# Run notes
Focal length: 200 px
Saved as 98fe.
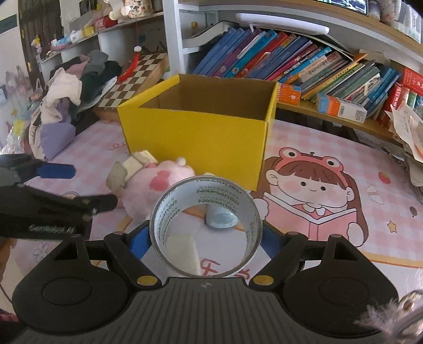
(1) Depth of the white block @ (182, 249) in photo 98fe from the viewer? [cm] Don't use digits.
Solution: Nineteen centimetres.
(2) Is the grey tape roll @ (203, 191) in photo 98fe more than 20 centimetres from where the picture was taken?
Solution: No.
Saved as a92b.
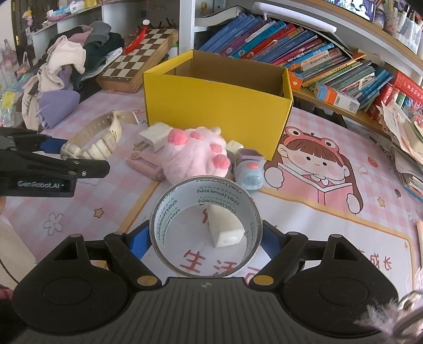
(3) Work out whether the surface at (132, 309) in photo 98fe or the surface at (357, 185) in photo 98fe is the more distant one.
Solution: The surface at (357, 185) in photo 98fe.
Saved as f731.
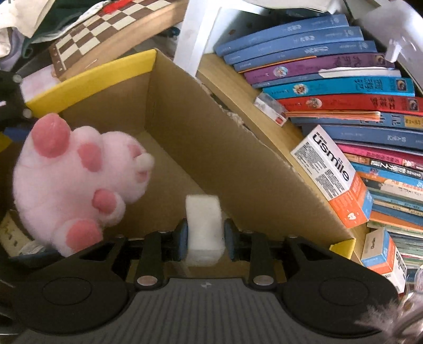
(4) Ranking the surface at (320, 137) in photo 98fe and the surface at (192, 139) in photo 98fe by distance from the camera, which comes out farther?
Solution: The surface at (320, 137) in photo 98fe.
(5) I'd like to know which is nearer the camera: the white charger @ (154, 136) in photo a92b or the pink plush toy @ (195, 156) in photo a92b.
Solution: The pink plush toy.
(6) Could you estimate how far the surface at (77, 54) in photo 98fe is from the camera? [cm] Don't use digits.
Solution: Eighty centimetres.
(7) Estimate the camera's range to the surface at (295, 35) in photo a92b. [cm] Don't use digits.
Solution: Forty-two centimetres.
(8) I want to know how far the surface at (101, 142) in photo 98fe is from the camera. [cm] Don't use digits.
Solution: Forty-four centimetres.
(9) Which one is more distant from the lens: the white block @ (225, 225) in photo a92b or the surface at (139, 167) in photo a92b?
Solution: The surface at (139, 167) in photo a92b.
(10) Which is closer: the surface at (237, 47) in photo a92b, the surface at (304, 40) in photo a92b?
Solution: The surface at (304, 40) in photo a92b.
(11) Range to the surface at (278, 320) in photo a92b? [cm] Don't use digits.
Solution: Four centimetres.
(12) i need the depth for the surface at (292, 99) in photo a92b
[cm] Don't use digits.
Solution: Twenty-four centimetres.
